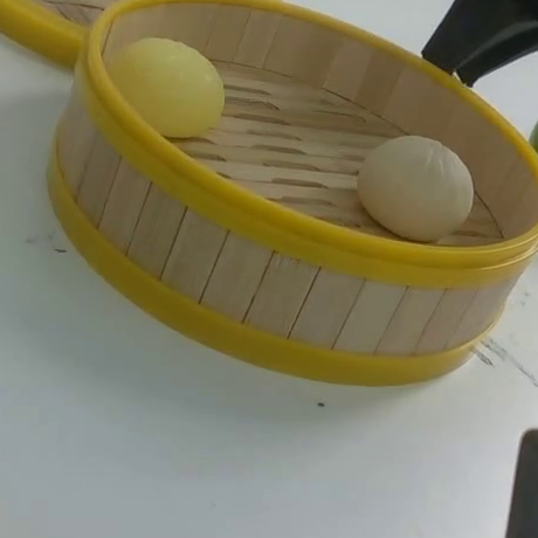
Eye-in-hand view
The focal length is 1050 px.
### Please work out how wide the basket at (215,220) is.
19.8 centimeters.

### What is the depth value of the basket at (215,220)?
39.0 centimeters.

